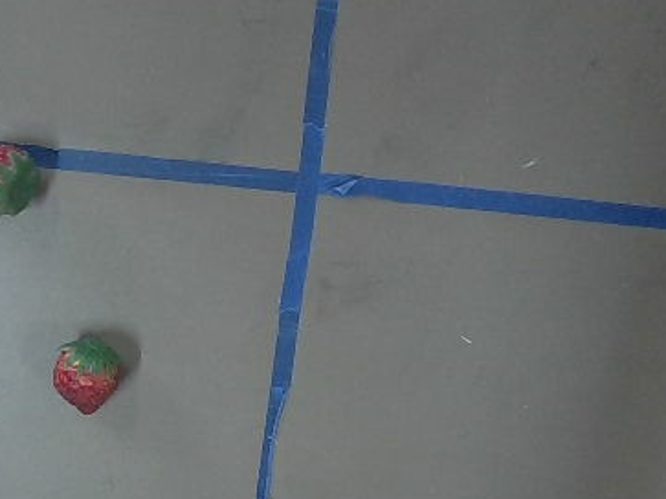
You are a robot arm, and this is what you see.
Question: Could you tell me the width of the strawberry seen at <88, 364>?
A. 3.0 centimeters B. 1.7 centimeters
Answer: A

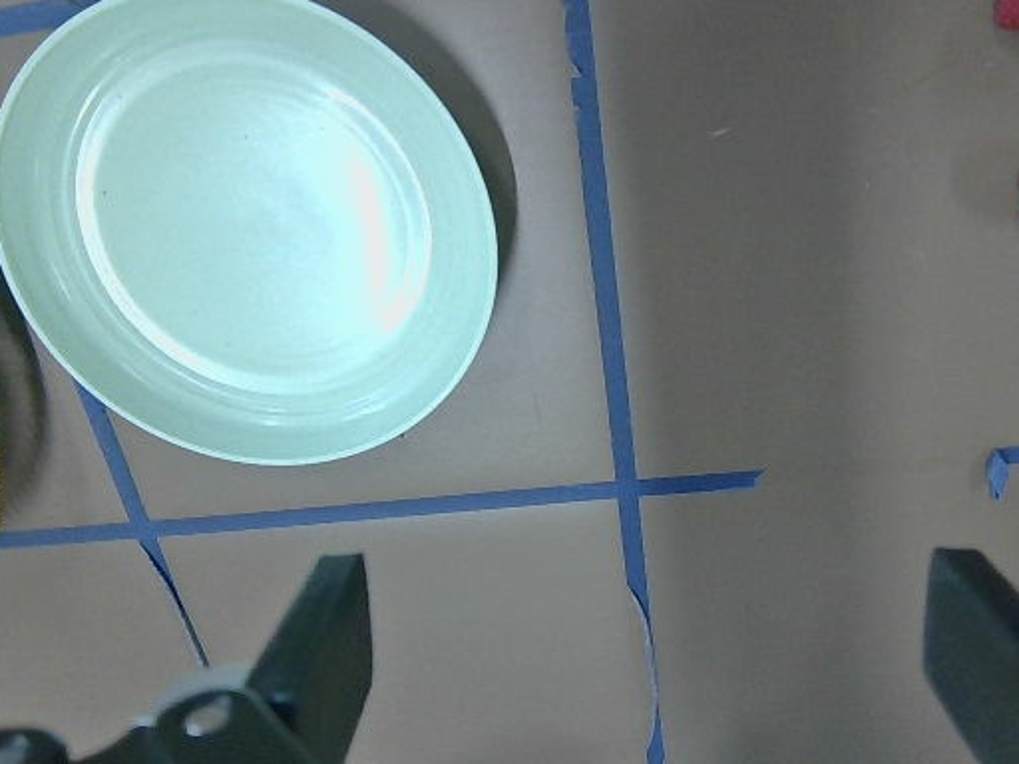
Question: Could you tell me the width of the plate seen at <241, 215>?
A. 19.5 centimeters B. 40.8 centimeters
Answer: A

